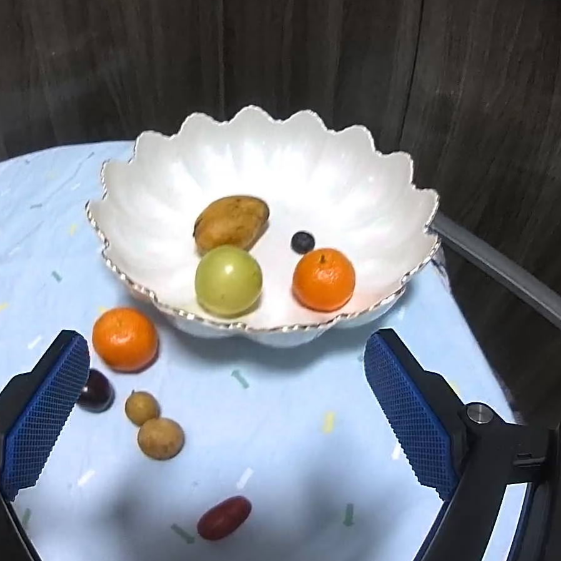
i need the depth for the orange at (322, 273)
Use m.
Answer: It's 0.263m away.
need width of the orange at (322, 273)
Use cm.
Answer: I'd estimate 4.5cm.
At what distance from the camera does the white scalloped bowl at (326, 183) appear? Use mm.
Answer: The depth is 385mm.
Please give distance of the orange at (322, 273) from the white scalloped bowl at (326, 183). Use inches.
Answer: Looks like 5.8in.
